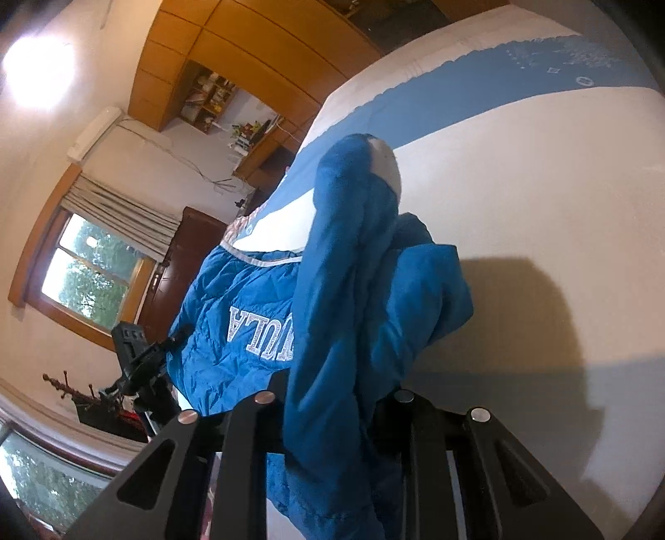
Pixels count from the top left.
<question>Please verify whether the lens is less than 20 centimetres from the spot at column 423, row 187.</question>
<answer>Nope.</answer>
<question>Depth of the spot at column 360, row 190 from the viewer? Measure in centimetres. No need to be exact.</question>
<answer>9</answer>
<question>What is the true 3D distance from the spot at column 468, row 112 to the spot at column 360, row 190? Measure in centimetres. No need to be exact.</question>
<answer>35</answer>
